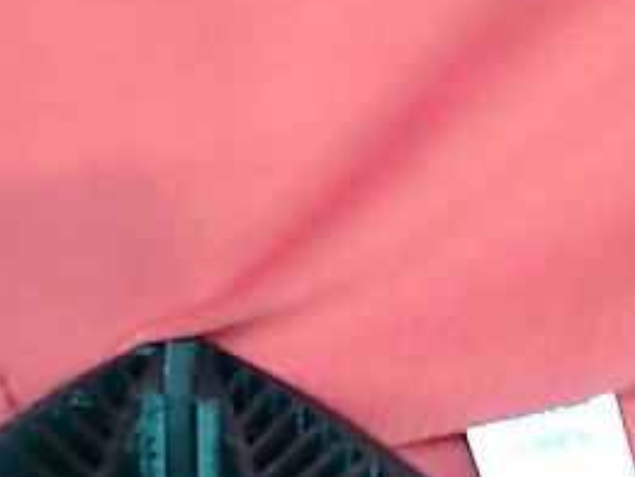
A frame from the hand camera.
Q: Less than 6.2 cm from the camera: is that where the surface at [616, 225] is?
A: no
